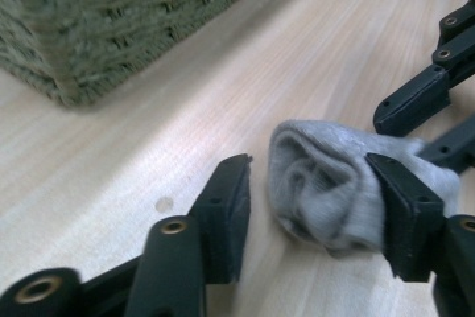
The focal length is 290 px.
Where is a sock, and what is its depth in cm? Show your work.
Pixel: (330, 192)
Endpoints: (356, 246), (368, 133)
Apparent size = sqrt((368 - 356)^2 + (246 - 133)^2) = 114 px
Real size ≈ 3.6 cm
Depth = focal length * real size / apparent size = 290 * 3.6 / 114 = 9.2 cm
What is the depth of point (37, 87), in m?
0.111
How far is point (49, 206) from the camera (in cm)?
9.6
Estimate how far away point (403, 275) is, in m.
0.073
